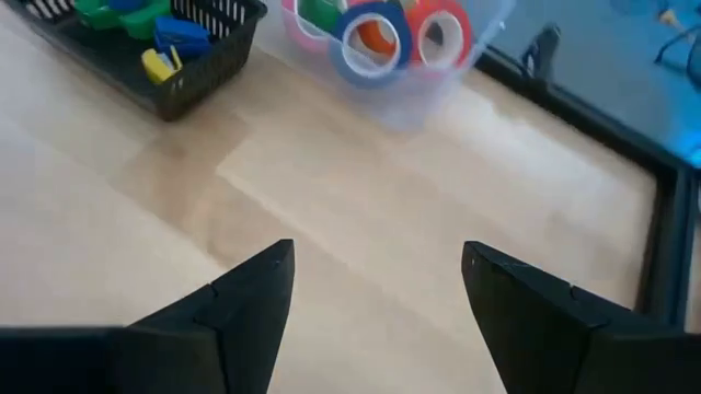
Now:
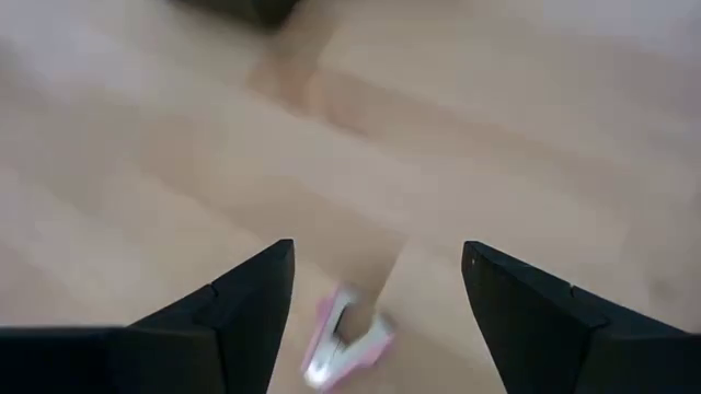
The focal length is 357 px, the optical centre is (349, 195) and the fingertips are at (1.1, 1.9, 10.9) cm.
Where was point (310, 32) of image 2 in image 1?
[215, 135]
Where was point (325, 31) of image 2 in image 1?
[231, 138]
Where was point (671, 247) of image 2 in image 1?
out of view
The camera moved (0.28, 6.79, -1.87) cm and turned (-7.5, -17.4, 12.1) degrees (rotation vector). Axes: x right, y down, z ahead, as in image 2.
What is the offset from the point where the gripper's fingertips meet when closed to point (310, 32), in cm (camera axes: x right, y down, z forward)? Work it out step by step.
Same point in image 1: (215, 135)
Lens distortion: small
With the camera's turn undone = (215, 135) rotated by (7.5, 17.4, -12.1) degrees = (313, 109)
Parallax in y = 109 - 32 = 77 px
Pixels from centre = 109 - 195 = -86 px
Depth = (focal length × move down - pixels from centre × move ahead) / parallax = (357 × 6.79 - (-86) × (-1.87)) / 77 = (2424.03 - 160.82) / 77 = 2263.21 / 77 = 29.4 cm
Right of the camera ≈ -3.2 cm
Down from the camera ≈ -13.6 cm
Offset = (right, down, depth) - fingertips = (-3.2, -13.6, 29.4) - (1.1, 1.9, 10.9) = (-4.3, -15.5, 18.5) cm
Between the fingers? no
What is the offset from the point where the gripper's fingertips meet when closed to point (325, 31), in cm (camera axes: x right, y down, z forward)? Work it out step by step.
Same point in image 1: (231, 138)
Lens distortion: small
With the camera's turn undone = (231, 138) rotated by (7.5, 17.4, -12.1) degrees = (328, 108)
Parallax in y = 108 - 31 = 77 px
Pixels from centre = 108 - 195 = -87 px
Depth = (focal length × move down - pixels from centre × move ahead) / parallax = (357 × 6.79 - (-87) × (-1.87)) / 77 = (2424.03 - 162.69) / 77 = 2261.34 / 77 = 29.4 cm
Right of the camera ≈ -1.9 cm
Down from the camera ≈ -13.7 cm
Offset = (right, down, depth) - fingertips = (-1.9, -13.7, 29.4) - (1.1, 1.9, 10.9) = (-3.0, -15.6, 18.5) cm
Between the fingers? no
